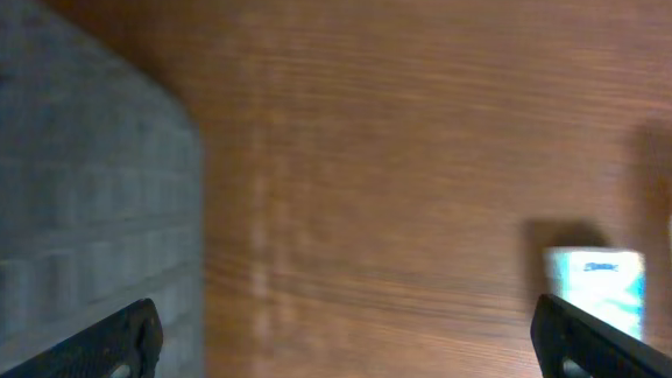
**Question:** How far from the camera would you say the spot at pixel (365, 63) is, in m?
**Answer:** 0.308 meters

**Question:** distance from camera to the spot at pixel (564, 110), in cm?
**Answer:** 28.2 centimeters

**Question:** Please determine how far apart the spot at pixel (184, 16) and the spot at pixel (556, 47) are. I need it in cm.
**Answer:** 31.2 centimeters

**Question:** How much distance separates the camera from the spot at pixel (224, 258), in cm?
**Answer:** 32.7 centimeters

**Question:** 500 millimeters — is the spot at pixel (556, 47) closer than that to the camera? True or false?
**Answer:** true

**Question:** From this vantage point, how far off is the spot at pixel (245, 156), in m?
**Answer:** 0.325 meters

